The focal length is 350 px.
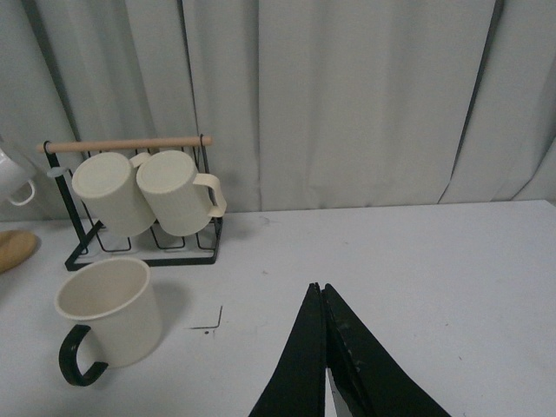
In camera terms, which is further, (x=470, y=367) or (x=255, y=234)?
(x=255, y=234)

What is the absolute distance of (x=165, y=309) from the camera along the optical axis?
44.6cm

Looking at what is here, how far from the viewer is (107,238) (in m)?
0.567

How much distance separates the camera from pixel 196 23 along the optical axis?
44.6 centimetres

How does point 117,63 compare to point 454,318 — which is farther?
point 117,63

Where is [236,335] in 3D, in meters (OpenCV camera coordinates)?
(-0.049, 0.145, 0.406)

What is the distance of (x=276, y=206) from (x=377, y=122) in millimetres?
229

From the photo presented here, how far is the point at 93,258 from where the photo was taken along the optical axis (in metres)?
0.535

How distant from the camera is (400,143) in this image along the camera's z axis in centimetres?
56.8

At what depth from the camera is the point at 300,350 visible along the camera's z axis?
72 millimetres

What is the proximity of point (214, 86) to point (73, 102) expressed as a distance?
22.3 cm

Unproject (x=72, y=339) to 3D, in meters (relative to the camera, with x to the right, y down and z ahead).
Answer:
(-0.188, 0.116, 0.314)

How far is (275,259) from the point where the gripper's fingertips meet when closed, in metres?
0.433

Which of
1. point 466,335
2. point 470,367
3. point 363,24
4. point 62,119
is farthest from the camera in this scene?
point 62,119

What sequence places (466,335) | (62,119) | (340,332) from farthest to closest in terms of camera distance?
(62,119)
(466,335)
(340,332)

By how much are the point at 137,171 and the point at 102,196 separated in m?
0.052

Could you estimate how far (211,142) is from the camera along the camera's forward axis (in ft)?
1.599

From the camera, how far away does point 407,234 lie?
575 millimetres

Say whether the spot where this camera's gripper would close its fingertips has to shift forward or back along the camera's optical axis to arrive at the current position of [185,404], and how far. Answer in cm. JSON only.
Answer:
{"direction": "forward", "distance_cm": 23.7}

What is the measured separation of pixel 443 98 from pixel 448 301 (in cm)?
29.8

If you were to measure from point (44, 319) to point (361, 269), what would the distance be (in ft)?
1.408

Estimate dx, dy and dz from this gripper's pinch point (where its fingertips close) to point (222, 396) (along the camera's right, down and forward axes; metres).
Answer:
(-0.063, 0.161, 0.243)

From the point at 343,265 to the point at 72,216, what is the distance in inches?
16.56

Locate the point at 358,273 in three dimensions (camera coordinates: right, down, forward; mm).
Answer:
(115, 87, 498)

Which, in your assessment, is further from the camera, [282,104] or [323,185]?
[323,185]

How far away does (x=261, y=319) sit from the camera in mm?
428

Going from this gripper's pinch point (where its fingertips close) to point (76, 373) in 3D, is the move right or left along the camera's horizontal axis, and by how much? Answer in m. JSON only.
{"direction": "left", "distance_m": 0.192}
